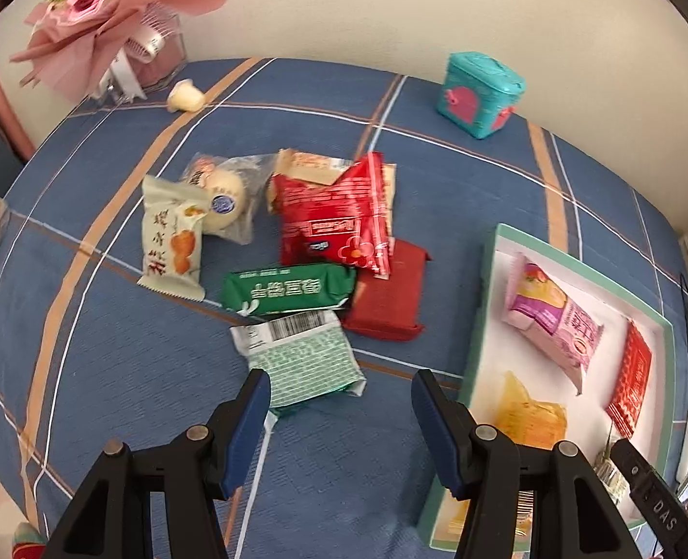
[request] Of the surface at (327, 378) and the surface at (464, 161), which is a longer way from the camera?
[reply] the surface at (464, 161)
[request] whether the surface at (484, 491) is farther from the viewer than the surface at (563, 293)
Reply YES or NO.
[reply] NO
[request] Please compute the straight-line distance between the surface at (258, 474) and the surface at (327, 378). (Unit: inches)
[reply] 3.1 inches
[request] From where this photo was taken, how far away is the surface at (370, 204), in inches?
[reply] 6.7 inches
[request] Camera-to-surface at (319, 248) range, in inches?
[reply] 6.8 inches
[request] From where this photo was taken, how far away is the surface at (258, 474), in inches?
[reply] 6.0 inches
